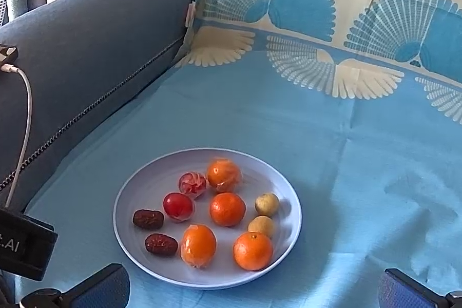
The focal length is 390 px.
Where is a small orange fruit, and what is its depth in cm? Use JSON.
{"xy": [199, 244], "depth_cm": 36.1}
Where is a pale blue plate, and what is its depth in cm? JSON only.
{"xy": [153, 181], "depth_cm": 44.1}
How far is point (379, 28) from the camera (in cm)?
67.2
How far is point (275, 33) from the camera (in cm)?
73.3
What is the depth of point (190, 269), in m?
0.369
